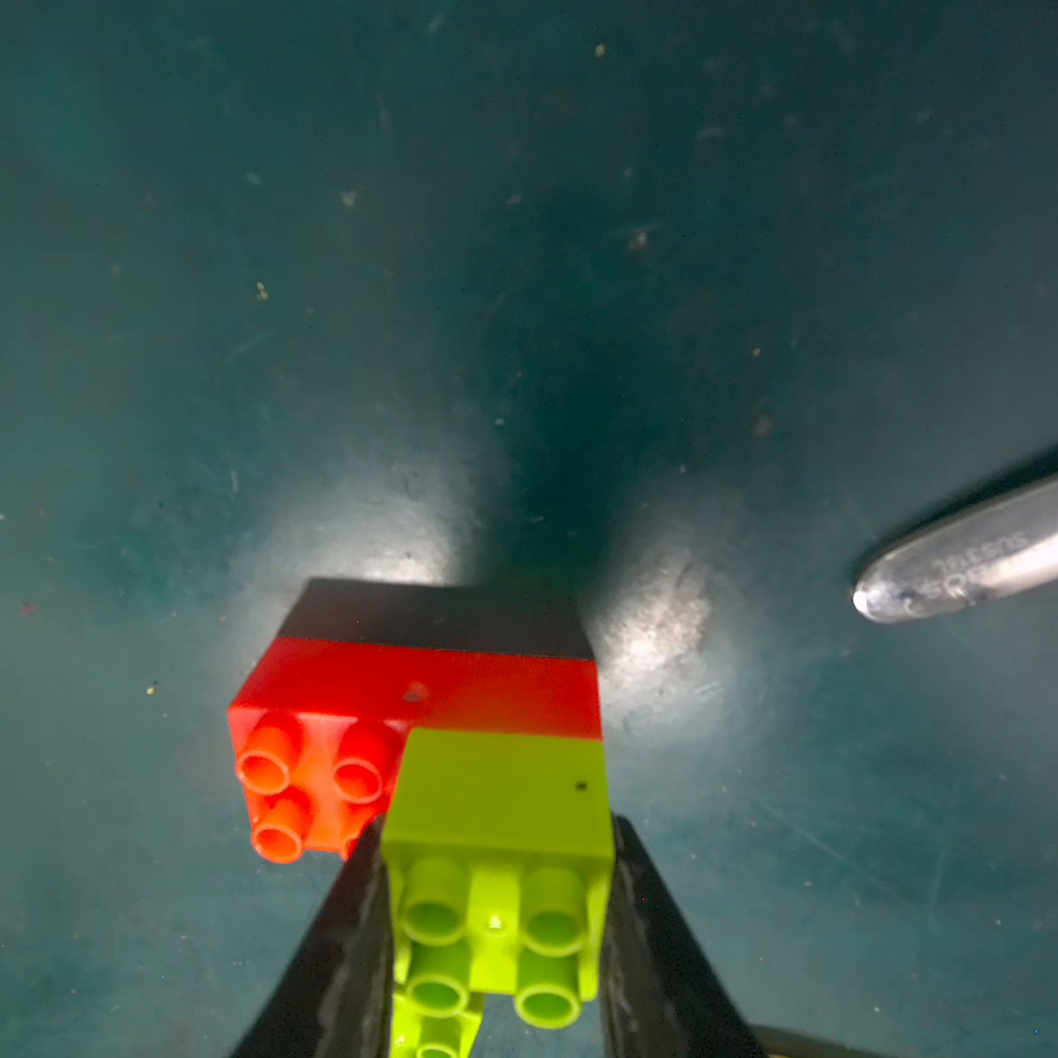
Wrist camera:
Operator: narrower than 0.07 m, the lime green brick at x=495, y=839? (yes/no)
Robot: yes
